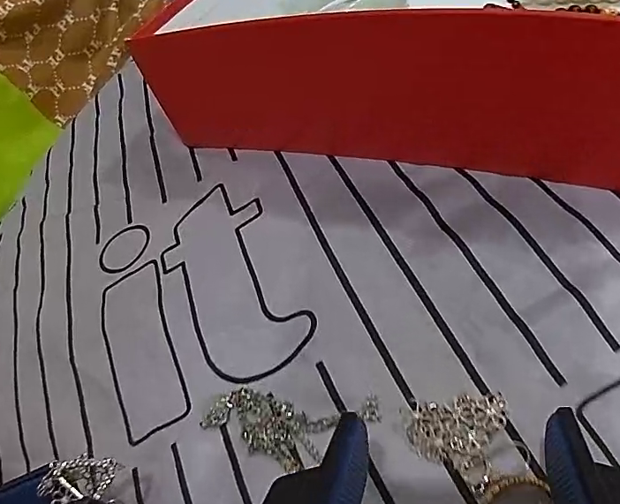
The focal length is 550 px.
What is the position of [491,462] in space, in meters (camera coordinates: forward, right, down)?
(0.125, 0.044, 0.053)

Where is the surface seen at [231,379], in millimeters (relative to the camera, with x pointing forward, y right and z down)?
(172, -26, 40)

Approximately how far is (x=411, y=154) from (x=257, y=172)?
69mm

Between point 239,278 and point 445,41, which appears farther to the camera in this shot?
point 239,278

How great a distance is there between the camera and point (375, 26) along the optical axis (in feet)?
0.511

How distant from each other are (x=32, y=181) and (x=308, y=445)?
0.872 feet

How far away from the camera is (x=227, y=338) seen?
0.601ft

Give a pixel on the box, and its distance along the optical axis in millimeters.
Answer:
(438, 98), 168 millimeters

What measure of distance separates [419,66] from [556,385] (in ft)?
0.338

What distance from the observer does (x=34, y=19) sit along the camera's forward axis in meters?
0.401

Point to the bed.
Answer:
(544, 301)

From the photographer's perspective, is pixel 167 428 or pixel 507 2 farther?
pixel 507 2

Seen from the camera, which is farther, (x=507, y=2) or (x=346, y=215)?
(x=507, y=2)

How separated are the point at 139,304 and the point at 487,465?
5.70 inches

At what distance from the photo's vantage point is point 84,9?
1.397 ft

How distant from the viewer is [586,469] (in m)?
0.082

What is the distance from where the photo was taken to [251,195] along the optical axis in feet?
0.731

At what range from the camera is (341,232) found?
19.1cm

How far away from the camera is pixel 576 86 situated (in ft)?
0.446
